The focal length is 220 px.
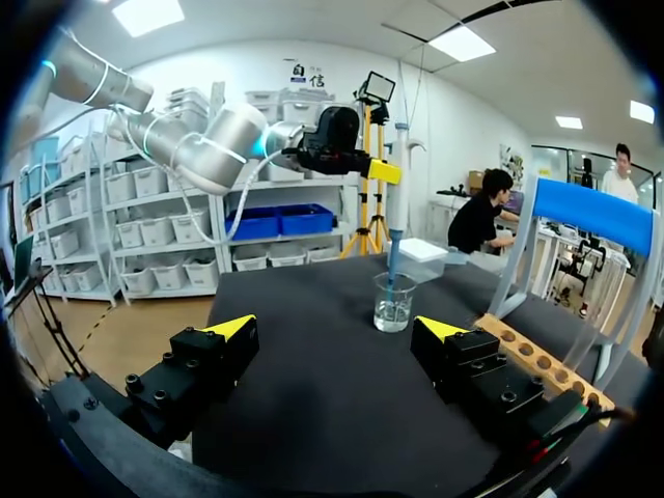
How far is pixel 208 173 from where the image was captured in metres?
0.304

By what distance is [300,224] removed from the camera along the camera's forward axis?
1.661 meters

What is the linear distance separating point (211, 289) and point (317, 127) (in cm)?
178.3

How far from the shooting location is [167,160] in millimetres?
303

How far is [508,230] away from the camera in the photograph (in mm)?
1381

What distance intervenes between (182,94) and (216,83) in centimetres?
29.5

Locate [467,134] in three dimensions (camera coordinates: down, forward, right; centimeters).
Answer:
(-168.5, 266.7, 204.3)

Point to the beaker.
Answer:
(392, 301)

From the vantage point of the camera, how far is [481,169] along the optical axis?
2.947 m

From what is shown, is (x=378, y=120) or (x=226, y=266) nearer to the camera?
(x=226, y=266)

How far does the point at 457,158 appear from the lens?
2703 mm

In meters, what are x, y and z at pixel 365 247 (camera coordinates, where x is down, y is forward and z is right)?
(0.043, 1.873, 0.252)

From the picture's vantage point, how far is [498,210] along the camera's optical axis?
1.283m

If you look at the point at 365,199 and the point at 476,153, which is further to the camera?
the point at 476,153

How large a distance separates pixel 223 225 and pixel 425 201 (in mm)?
2403

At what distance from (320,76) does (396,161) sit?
2.304 m

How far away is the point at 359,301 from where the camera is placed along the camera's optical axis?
41.9 centimetres

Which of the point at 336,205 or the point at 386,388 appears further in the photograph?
the point at 336,205
